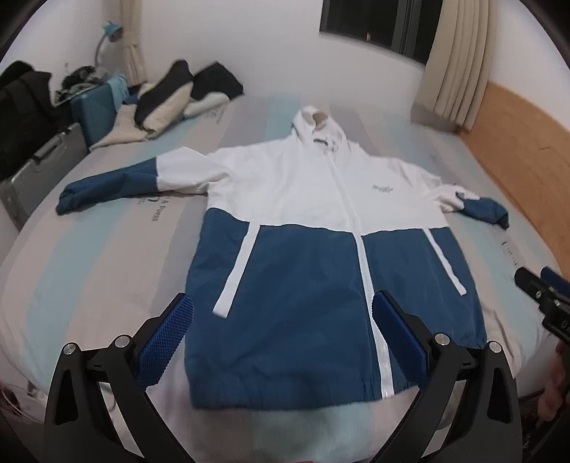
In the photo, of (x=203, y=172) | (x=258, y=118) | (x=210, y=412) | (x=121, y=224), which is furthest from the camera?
(x=258, y=118)

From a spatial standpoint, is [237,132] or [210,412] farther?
[237,132]

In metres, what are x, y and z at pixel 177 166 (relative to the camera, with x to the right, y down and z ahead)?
(-0.231, -0.141, 0.420)

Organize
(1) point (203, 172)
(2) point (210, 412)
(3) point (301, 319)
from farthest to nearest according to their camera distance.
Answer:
1. (1) point (203, 172)
2. (3) point (301, 319)
3. (2) point (210, 412)

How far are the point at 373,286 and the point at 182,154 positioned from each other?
0.47 metres

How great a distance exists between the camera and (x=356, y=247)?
341mm

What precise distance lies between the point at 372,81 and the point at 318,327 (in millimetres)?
1222

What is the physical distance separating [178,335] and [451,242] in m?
0.51

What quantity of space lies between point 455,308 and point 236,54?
1241 mm

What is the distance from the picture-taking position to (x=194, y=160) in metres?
0.43

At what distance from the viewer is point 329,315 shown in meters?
0.25

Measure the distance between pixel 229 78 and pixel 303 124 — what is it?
496 millimetres

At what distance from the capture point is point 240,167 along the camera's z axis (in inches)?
18.94

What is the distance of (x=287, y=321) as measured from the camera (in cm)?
24.4

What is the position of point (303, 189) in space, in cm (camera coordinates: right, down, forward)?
(3.9, -8.8, 45.6)

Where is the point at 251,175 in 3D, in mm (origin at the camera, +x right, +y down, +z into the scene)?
(-72, -123, 466)

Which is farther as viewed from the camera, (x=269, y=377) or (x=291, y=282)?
(x=291, y=282)

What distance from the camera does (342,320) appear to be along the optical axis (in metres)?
0.25

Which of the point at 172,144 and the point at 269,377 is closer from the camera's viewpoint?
the point at 269,377

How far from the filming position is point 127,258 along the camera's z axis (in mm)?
282

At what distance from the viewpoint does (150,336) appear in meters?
0.07

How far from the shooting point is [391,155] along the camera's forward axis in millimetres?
712

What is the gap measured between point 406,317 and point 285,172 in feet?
1.49
